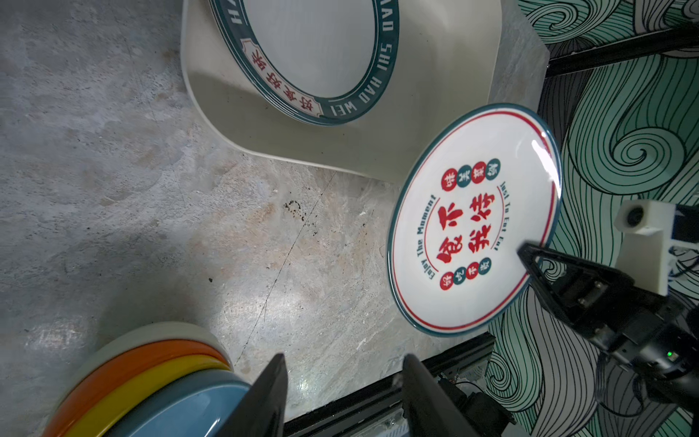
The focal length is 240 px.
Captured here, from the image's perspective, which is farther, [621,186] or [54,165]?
[621,186]

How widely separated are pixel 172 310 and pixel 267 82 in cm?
21.9

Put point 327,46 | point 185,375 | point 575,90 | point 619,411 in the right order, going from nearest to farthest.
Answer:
point 185,375 → point 327,46 → point 619,411 → point 575,90

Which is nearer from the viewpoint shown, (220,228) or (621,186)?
(220,228)

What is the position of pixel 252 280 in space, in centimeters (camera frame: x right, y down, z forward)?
(-10.4, 5.9, 27.9)

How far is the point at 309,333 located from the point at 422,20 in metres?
0.438

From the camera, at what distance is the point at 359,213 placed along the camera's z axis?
13.79 inches

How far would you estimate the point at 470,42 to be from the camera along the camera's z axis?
1.185 ft

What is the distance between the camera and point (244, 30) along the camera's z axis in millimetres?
201

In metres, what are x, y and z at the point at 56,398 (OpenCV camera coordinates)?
(-0.237, 0.134, 0.201)

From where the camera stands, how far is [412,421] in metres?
0.081

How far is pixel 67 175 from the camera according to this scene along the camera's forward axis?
183mm

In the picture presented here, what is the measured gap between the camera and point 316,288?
33.2cm

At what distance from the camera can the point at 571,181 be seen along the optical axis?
2.067 feet

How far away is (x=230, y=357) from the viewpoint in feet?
0.924

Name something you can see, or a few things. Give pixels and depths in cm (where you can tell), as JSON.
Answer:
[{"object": "tabletop", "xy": [113, 170], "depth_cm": 19.6}, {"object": "red-character plate", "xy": [472, 227], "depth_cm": 23.4}, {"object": "bin", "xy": [453, 75]}]

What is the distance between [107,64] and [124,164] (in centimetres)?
6.9

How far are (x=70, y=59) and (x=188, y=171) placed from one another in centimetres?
9.6
